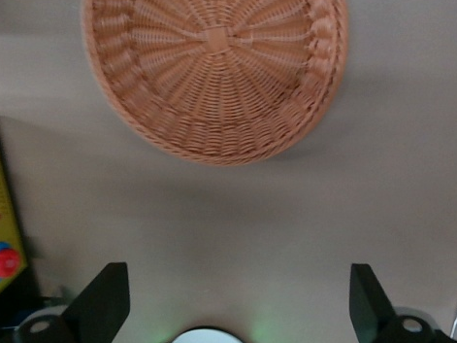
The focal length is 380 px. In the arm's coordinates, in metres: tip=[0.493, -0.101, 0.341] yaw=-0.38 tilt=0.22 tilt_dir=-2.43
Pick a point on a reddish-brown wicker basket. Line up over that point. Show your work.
Reddish-brown wicker basket: pixel (214, 18)
Spot straight below the gripper: (285, 98)
Error right in the picture ≈ -0.084 m
Error up in the picture ≈ 0.094 m
Picture right, in the arm's axes = (cos(yaw), sin(yaw)) = (cos(-0.38), sin(-0.38)) = (0.929, -0.371)
Picture up, in the arm's axes = (-sin(yaw), cos(yaw)) = (0.371, 0.929)
Move = error right × picture right + error up × picture up = -0.084 × (0.929, -0.371) + 0.094 × (0.371, 0.929) = (-0.043, 0.118) m
New position = tip + move = (0.493, -0.101) + (-0.043, 0.118) = (0.450, 0.017) m
Distance to move = √((-0.043)² + 0.118²) = 0.126 m
Lined up before the move (within 0.02 m)? 0.126 ≥ 0.02, so no
